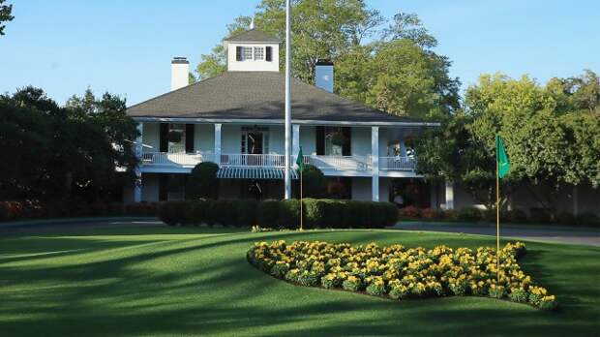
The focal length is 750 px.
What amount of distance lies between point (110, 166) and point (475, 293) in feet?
100

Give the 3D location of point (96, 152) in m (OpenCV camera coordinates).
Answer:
(-10.41, -0.82, 38.09)

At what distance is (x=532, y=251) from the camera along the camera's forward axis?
572 inches

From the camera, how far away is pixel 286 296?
11406 millimetres

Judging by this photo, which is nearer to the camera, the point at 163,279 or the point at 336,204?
the point at 163,279

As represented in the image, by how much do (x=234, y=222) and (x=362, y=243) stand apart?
11.9 metres

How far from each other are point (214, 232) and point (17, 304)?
11.9 meters

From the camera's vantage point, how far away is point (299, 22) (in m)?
62.3

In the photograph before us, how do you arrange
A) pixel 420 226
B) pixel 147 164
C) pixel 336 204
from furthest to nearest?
pixel 147 164
pixel 420 226
pixel 336 204

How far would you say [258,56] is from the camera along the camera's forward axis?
165ft

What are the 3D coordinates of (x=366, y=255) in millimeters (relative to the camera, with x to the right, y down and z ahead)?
(1209, 1579, 13594)

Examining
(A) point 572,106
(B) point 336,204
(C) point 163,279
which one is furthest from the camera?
(A) point 572,106

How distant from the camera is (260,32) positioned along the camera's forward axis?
51.3 meters

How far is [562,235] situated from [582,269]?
17824 millimetres

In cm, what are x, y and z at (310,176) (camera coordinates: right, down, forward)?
(52, 42, 3834)

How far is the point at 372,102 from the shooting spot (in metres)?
60.4

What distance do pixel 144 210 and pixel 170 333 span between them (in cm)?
3244

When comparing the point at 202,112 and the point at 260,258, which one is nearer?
the point at 260,258

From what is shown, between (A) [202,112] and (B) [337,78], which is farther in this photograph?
(B) [337,78]

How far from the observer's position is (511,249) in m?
13.9

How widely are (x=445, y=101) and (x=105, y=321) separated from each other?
60849mm

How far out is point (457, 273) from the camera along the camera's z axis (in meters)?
11.8

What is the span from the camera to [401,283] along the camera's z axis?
11352mm
